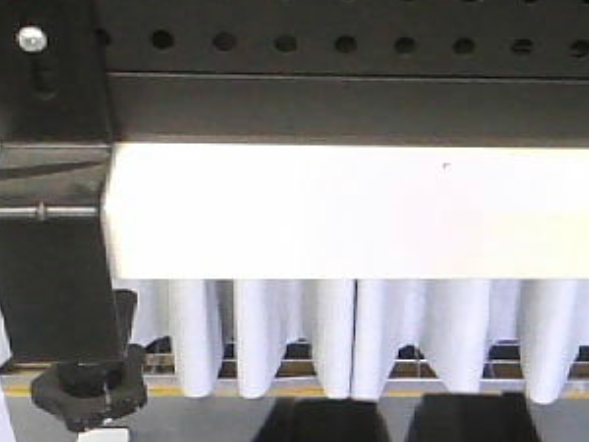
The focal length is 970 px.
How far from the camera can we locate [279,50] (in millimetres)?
259

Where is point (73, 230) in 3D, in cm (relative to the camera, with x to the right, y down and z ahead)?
(-5.5, 0.2, 25.4)

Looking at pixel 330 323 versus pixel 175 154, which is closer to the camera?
pixel 175 154

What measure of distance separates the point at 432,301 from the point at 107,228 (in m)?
1.040

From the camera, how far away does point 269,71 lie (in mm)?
263

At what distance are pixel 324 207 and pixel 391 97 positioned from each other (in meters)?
0.036

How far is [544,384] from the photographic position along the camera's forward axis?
50.22 inches

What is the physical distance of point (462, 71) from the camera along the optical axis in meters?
0.262

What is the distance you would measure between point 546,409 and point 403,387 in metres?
0.203

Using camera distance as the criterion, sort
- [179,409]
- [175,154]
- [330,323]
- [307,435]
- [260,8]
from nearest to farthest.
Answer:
[307,435] → [260,8] → [175,154] → [330,323] → [179,409]

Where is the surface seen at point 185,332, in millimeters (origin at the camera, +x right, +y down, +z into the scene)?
(-136, 142, 1252)

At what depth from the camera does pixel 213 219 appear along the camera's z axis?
0.863ft

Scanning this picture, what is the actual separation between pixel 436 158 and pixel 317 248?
0.042m

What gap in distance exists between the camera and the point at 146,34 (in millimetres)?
255

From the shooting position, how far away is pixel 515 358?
1.347 metres

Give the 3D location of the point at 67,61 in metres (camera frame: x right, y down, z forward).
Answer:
(-0.057, -0.041, 0.255)

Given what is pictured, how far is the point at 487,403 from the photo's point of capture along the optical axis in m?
0.105

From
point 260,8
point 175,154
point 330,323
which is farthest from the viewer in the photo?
point 330,323

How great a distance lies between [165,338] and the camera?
4.532 feet

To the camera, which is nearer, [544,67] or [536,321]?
[544,67]

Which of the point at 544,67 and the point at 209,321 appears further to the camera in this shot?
the point at 209,321

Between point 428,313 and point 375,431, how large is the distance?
1205 mm

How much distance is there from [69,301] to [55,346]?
18 mm
